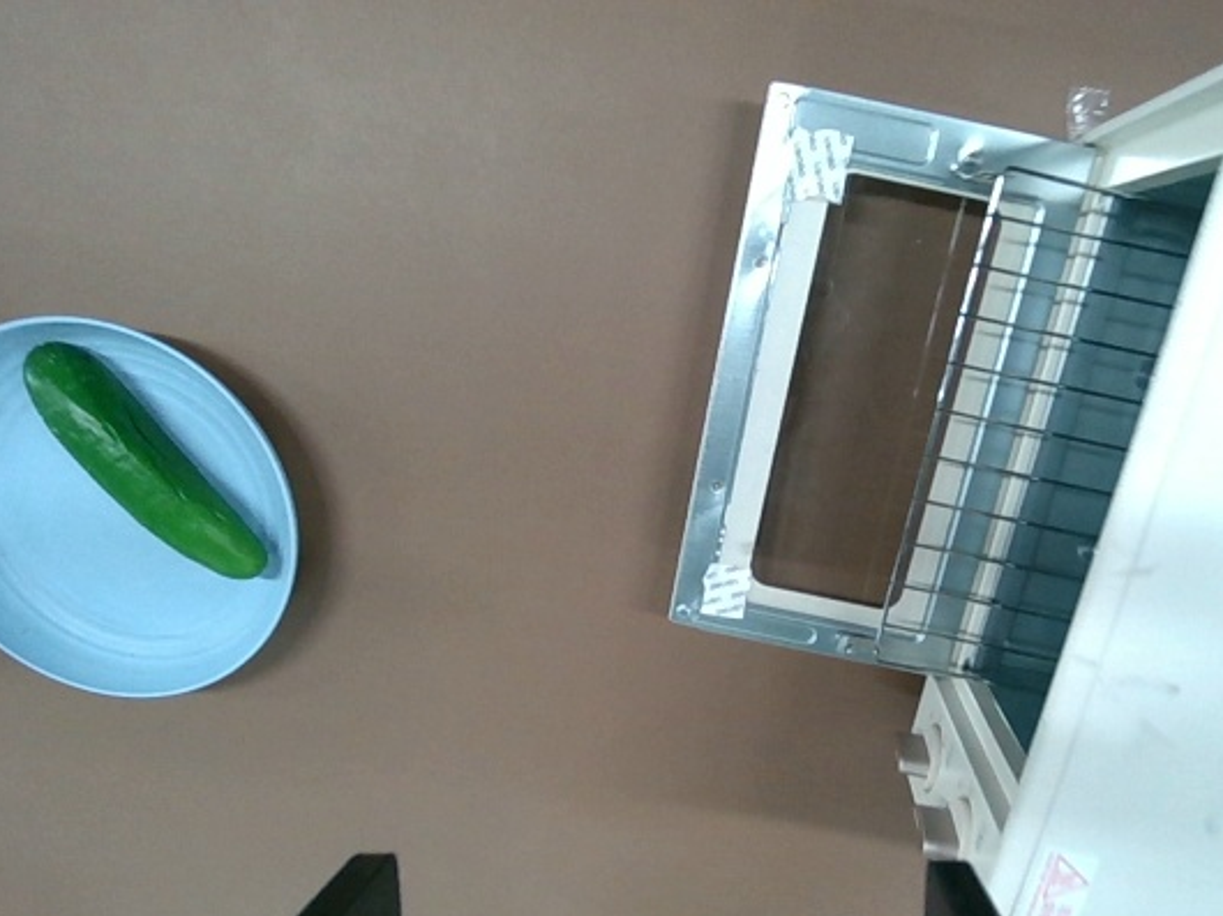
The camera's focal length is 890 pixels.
(1) Any idea how wide the cucumber is? Tell me briefly.
Solution: The span of the cucumber from edge to edge is 41mm.
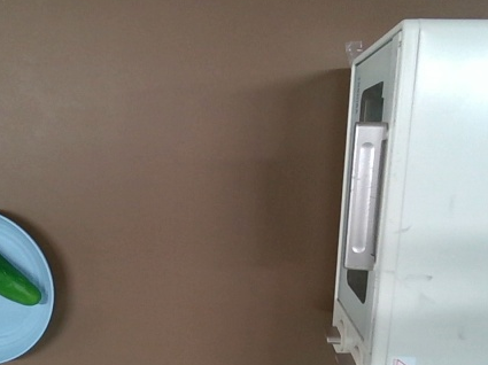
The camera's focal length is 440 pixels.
(2) Any idea how wide the handle is? Tell me briefly.
Solution: The span of the handle from edge to edge is 25mm.
